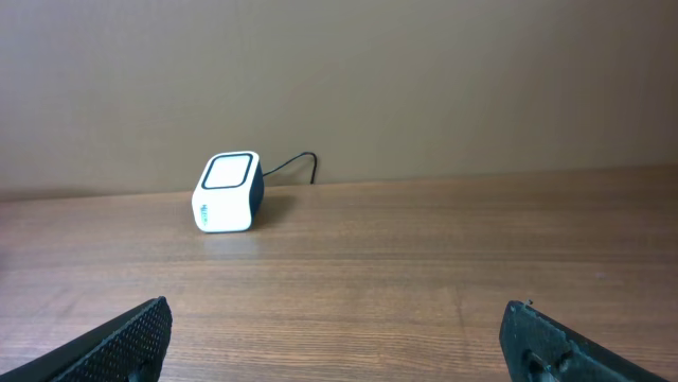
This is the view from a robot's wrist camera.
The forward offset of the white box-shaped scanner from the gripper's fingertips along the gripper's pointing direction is 385 millimetres.
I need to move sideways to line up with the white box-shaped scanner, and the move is 159 millimetres to the left.
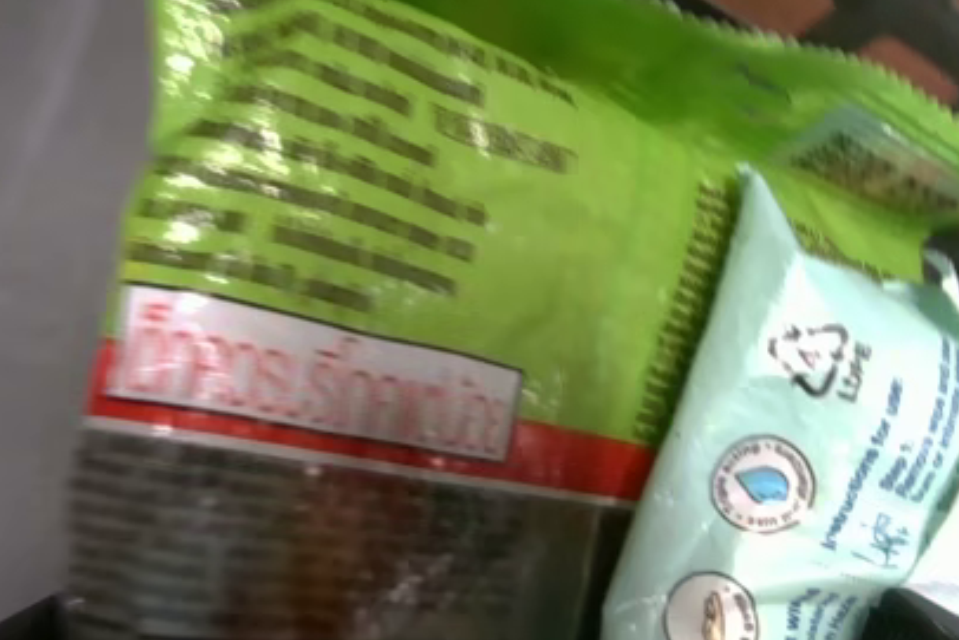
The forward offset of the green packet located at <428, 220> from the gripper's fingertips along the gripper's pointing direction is 8 millimetres.
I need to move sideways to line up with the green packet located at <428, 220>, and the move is 5 millimetres to the left.
